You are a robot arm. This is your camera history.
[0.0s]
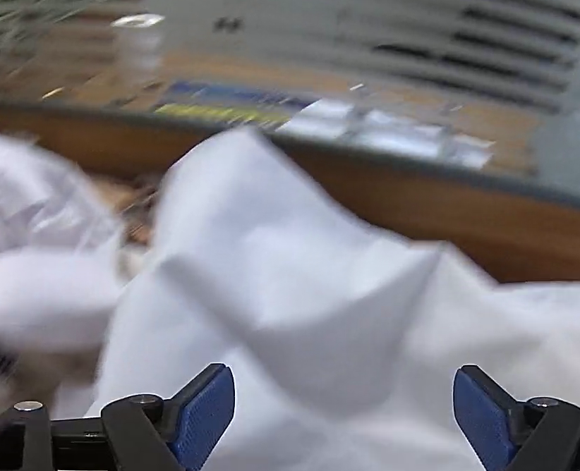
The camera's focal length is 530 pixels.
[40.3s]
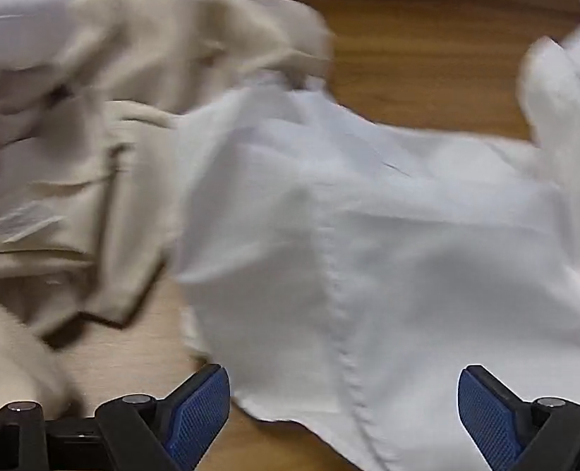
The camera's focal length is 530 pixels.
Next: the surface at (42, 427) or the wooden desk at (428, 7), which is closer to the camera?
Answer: surface at (42, 427)
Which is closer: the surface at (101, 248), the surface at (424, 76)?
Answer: surface at (101, 248)
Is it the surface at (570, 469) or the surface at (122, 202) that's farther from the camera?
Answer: surface at (122, 202)
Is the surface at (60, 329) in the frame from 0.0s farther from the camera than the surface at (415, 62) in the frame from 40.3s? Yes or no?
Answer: No.
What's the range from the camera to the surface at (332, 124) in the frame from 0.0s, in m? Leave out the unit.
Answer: 0.436
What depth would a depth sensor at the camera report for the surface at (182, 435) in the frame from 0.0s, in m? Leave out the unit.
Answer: 0.094
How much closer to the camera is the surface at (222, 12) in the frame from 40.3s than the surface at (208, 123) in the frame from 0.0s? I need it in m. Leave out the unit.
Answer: 0.094
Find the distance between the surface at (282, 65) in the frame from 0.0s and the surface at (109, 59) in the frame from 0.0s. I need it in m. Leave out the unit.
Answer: 0.164
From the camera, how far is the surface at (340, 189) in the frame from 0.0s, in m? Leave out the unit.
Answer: 0.455
